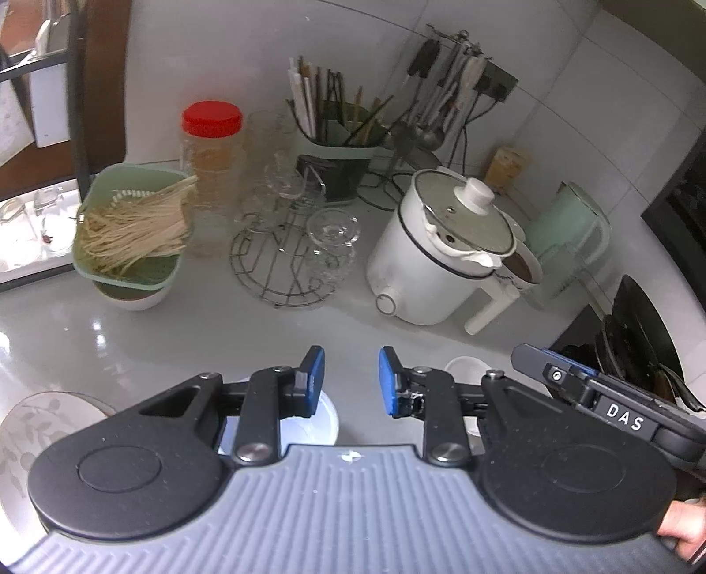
Q: Does the white electric pot at <437, 261> or the dark stove at <582, 335> sit farther from the camera?
A. the dark stove B. the white electric pot
A: A
Q: Does the grey counter at <133, 336> or the spot at <220, 167> sit farther from the camera?
A. the grey counter at <133, 336> B. the spot at <220, 167>
A: B
Q: Does the white bowl at <327, 424> or the spot at <529, 439> sit farther from the camera?
A. the white bowl at <327, 424> B. the spot at <529, 439>
A: A
